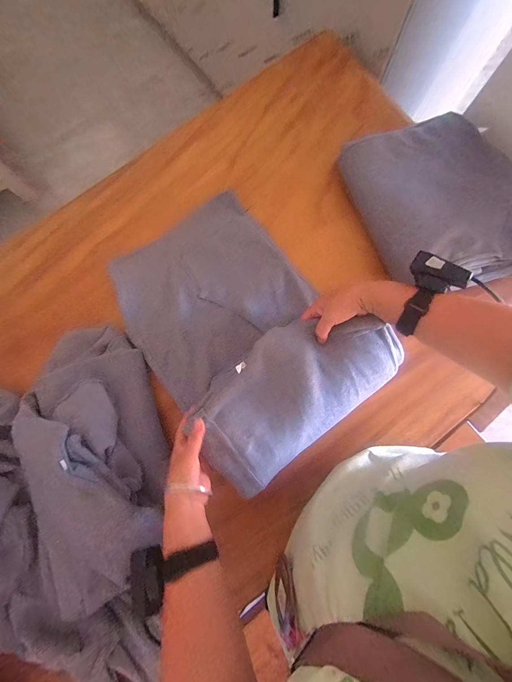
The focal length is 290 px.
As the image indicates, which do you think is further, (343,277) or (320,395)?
(343,277)

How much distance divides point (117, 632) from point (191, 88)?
1.676 metres

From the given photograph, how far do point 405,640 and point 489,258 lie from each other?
1.750 ft

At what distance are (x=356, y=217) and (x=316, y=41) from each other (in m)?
0.342

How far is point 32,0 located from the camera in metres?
1.190

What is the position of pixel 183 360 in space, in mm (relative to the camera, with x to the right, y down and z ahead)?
(-128, 33, 517)

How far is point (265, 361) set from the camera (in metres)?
0.442

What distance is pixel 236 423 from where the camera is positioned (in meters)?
0.429

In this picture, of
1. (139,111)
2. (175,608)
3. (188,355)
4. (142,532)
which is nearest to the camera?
(175,608)

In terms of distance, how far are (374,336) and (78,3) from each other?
1.833 meters

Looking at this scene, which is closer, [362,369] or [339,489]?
[339,489]

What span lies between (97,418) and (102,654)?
13.41 inches

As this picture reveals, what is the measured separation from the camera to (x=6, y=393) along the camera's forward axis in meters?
0.515

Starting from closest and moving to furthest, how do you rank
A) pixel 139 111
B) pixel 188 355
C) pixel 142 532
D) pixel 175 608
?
pixel 175 608
pixel 142 532
pixel 188 355
pixel 139 111

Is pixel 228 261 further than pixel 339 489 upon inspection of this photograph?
Yes

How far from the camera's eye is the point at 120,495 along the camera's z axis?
1.381ft

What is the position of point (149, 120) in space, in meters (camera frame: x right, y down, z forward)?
(-0.462, -0.961, 1.284)

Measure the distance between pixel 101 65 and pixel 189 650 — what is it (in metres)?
1.906

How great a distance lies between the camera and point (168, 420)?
1.624ft

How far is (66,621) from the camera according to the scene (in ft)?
1.329

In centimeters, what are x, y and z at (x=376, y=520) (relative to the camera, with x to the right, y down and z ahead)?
(12.0, 17.7, 29.2)

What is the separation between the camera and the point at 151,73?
1251 millimetres

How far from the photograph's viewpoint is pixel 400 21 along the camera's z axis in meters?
0.519
